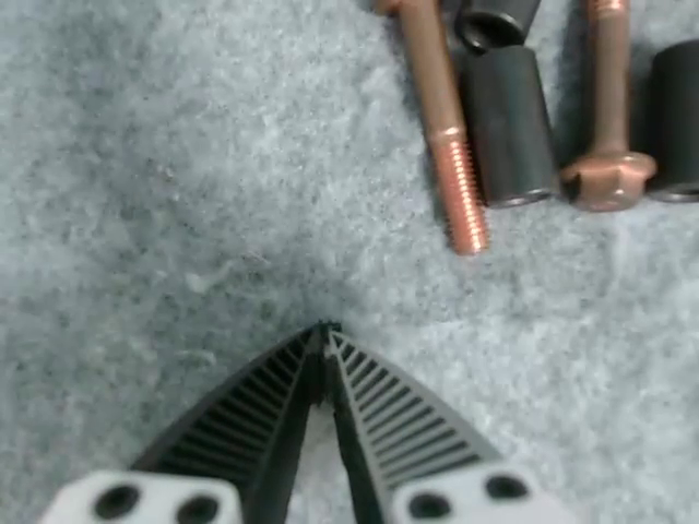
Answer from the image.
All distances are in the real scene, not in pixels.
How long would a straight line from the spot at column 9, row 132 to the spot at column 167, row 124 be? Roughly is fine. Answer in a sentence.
The 3D distance between the spot at column 9, row 132 and the spot at column 167, row 124 comes to 4 cm.

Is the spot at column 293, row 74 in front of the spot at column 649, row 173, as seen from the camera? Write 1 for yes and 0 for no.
0

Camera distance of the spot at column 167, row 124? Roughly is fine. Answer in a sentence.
The distance from the camera to the spot at column 167, row 124 is 13 cm.

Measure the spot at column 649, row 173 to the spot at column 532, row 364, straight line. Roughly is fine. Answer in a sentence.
The real-world distance between the spot at column 649, row 173 and the spot at column 532, row 364 is approximately 5 cm.

